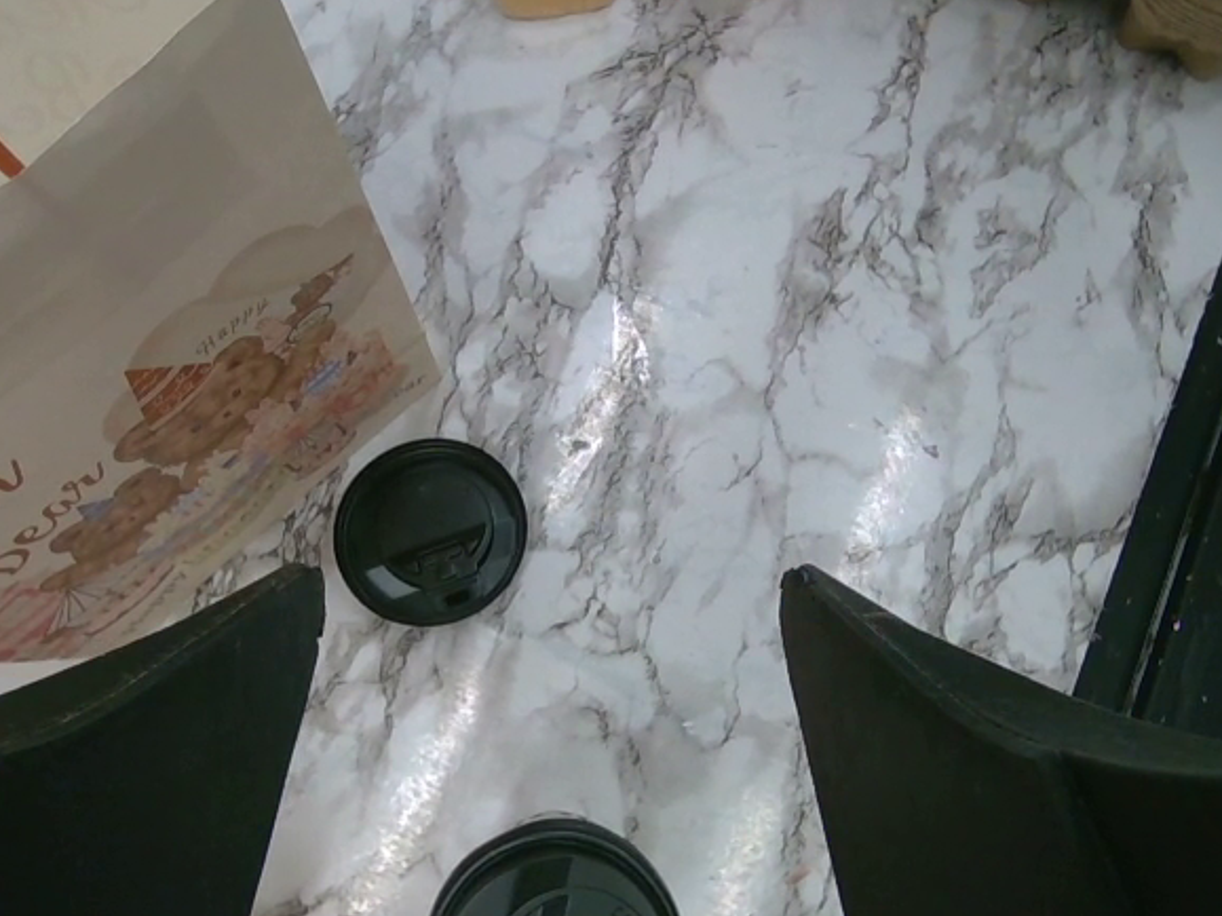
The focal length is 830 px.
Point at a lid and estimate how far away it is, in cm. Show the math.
Location: (431, 524)
Edge pixels: (362, 600), (498, 465)
Apparent span = sqrt((498 - 362)^2 + (600 - 465)^2) = 192 px
True span: about 9.1 cm
Distance from the camera = focal length * true span / apparent span = 830 * 9.1 / 192 = 39.3 cm
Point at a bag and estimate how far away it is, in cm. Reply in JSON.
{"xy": [159, 317], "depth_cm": 21.9}
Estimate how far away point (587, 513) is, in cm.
41.8
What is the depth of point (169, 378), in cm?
24.5
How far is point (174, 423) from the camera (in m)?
0.267
